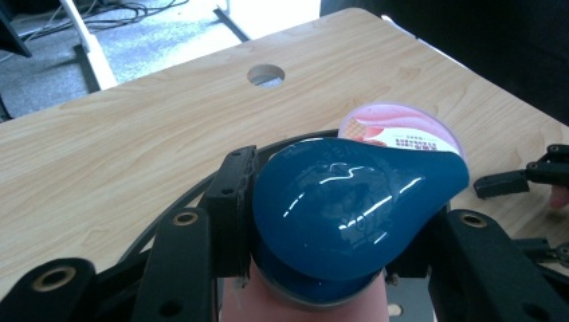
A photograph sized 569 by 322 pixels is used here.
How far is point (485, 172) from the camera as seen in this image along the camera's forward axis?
0.986 feet

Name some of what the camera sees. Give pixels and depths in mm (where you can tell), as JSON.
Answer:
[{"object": "pink-lidded tub", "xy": [403, 132], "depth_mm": 229}, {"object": "blue-capped bottle", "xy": [348, 207], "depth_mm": 71}, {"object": "pinkish bottle", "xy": [258, 302]}, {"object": "wooden table", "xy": [133, 141], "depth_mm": 308}]

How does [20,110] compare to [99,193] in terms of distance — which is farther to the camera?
[20,110]

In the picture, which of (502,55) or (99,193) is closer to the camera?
(99,193)

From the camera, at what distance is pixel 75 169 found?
0.283 meters

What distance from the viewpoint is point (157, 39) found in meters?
1.511

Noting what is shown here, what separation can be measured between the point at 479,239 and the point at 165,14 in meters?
1.975

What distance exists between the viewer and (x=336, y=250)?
0.068m

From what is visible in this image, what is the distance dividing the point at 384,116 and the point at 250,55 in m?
0.243

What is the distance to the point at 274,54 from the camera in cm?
41.5

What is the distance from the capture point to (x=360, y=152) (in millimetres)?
81

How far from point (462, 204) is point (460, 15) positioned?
1122mm

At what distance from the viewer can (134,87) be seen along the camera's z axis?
1.186 ft

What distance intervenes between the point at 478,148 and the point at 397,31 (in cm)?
24.7

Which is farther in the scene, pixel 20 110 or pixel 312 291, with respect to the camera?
pixel 20 110

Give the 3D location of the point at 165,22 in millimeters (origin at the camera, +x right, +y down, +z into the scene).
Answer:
(-666, -780, 1621)

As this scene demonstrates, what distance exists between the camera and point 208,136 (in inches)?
12.45

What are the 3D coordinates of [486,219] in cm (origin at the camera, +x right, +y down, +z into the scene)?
(4.9, 1.4, 7.1)
